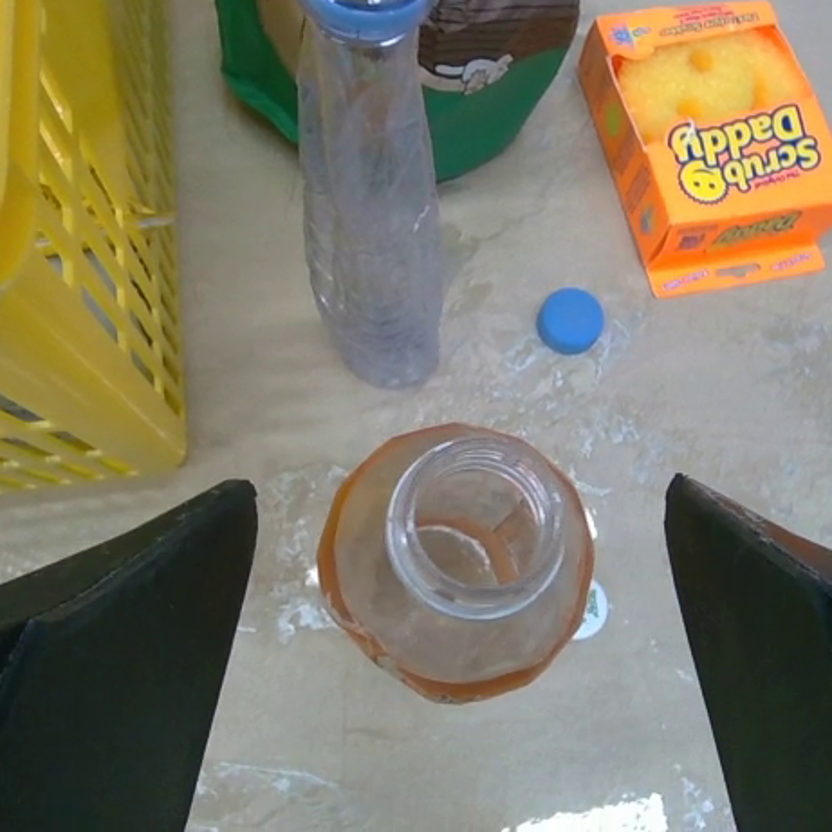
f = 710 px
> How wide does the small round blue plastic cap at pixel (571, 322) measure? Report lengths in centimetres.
3 centimetres
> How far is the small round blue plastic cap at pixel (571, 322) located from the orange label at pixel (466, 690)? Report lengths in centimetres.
24 centimetres
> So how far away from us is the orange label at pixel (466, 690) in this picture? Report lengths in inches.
6 inches
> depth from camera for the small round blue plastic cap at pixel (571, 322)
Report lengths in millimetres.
355 millimetres
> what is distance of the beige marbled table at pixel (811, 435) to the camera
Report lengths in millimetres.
359 millimetres
